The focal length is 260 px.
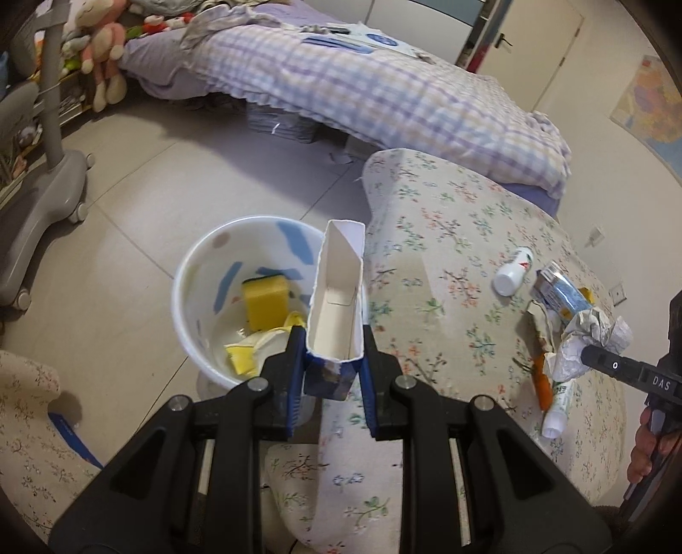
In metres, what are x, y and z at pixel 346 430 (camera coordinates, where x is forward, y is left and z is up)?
(0.180, -0.013, -0.129)

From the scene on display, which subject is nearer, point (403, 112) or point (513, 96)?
point (403, 112)

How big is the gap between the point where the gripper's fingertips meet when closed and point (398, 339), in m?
0.119

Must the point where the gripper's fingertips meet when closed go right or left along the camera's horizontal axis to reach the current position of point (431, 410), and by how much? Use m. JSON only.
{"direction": "right", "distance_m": 0.029}

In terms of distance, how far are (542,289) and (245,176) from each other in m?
0.786

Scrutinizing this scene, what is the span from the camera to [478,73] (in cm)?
165.0

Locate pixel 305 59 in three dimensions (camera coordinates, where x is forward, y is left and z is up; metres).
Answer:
(0.481, 0.060, 0.502)

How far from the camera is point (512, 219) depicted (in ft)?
1.280

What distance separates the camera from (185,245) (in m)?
0.564

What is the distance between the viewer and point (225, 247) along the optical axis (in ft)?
0.876

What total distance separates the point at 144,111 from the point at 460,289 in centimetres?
141.1

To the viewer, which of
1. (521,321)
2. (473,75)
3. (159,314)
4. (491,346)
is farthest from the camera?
(473,75)

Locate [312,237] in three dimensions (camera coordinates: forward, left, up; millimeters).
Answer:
(287, 20, 34)

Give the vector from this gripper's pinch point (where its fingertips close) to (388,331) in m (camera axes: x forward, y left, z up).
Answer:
(0.100, -0.052, -0.022)

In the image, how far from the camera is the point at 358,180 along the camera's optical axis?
33.66 inches

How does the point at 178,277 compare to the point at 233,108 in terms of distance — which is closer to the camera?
the point at 178,277

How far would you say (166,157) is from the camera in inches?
27.78

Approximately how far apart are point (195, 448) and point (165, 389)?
470mm

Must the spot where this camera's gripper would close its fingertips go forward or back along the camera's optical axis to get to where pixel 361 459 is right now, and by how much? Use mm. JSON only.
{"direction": "forward", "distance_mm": 33}

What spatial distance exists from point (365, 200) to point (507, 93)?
7.956ft

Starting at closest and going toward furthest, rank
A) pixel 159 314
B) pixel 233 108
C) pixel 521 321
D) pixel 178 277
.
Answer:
pixel 178 277, pixel 521 321, pixel 159 314, pixel 233 108

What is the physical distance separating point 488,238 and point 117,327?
71.8 centimetres

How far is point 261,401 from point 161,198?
75.5 cm

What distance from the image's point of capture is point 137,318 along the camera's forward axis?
44.2 centimetres

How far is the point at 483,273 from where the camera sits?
0.294 meters

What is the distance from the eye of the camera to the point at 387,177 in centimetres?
47.8

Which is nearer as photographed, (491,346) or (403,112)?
(491,346)
